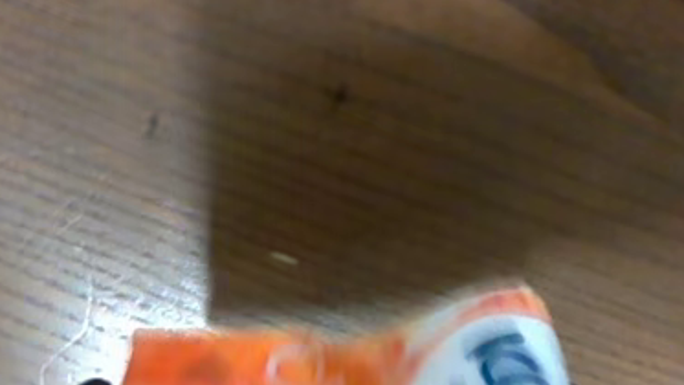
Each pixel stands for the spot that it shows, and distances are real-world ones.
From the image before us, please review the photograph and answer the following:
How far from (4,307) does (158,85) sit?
6.0cm

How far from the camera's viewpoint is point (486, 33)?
11.5cm

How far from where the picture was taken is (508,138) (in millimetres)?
119

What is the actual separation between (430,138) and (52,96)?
7.6 cm

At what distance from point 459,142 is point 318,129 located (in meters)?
0.028

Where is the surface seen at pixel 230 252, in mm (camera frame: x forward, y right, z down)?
(124, -23, 12)

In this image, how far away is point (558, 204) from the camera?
0.121 meters

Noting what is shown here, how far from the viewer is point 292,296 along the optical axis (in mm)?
125

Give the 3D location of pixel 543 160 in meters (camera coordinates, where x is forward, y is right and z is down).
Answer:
(0.120, 0.040, -0.006)

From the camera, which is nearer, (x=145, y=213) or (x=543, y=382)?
(x=543, y=382)

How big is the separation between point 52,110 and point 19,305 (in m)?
0.044

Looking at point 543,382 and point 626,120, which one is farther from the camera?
point 626,120

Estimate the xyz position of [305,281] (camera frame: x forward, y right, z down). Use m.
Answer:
(0.125, -0.008, 0.019)

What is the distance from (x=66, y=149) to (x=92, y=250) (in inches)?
0.85

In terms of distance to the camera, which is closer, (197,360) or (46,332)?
(197,360)

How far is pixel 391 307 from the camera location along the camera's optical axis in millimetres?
126

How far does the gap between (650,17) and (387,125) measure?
2.09 inches

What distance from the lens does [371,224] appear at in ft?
0.401

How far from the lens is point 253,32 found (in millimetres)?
115

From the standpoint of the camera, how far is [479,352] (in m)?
0.080

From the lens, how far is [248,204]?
0.399 ft
